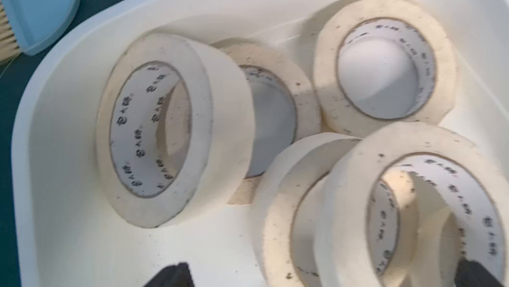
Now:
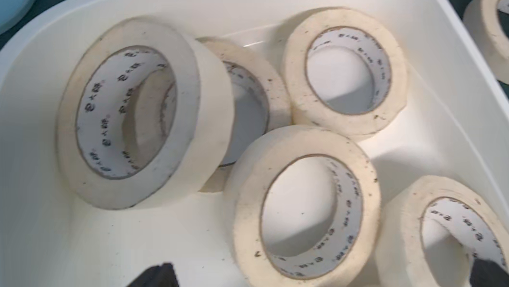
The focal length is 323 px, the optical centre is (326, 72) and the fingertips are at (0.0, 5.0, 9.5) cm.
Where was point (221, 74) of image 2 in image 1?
[240, 88]
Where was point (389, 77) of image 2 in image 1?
[434, 74]
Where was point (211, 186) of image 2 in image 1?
[238, 198]
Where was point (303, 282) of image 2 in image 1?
out of view
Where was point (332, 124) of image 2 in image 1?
[366, 132]
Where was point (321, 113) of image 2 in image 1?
[353, 120]
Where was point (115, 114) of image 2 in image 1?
[148, 124]
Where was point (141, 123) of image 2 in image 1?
[170, 133]
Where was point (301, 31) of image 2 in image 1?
[332, 26]
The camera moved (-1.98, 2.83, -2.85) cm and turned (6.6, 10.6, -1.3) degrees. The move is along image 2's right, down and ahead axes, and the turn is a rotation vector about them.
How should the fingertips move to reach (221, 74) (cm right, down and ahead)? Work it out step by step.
In image 1: (240, 88)
Lens distortion: small
With the camera's turn undone = (240, 88) rotated by (-6.6, -10.6, 1.3) degrees = (169, 125)
Shift in x = 169 - 221 = -52 px
Pixels from centre = 169 - 326 = -157 px
Depth = (focal length * move right - pixels from centre * move ahead) / shift = (323 * (-1.98) - (-157) * (-2.85)) / (-52) = (-639.54 - 447.45) / (-52) = -1086.99 / (-52) = 20.9 cm
Right of the camera = (x - centre x) * depth / focal length = (221 - 326) * 20.9 / 323 = -6.8 cm
Down from the camera = (y - centre y) * depth / focal length = (74 - 72) * 20.9 / 323 = 0.1 cm
From the fingertips = (right, down, depth) - fingertips = (-6.8, 0.1, 20.9) - (0.0, 5.0, 9.5) = (-6.8, -4.9, 11.4) cm
If I closed now, would that point be between the fingertips? no
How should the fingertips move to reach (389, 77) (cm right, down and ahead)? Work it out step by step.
In image 1: (434, 74)
Lens distortion: small
With the camera's turn undone = (434, 74) rotated by (-6.6, -10.6, 1.3) degrees = (371, 112)
Shift in y = 112 - 77 = 35 px
Pixels from centre = 112 - 72 = 40 px
Depth = (focal length * move down - pixels from centre * move ahead) / shift = (323 * 2.83 - 40 * (-2.85)) / 35 = (914.09 - (-114)) / 35 = 1028.09 / 35 = 29.4 cm
Right of the camera = (x - centre x) * depth / focal length = (389 - 326) * 29.4 / 323 = 5.7 cm
Down from the camera = (y - centre y) * depth / focal length = (77 - 72) * 29.4 / 323 = 0.5 cm
From the fingertips = (right, down, depth) - fingertips = (5.7, 0.5, 29.4) - (0.0, 5.0, 9.5) = (5.7, -4.5, 19.9) cm
If I closed now, would that point be between the fingertips? no
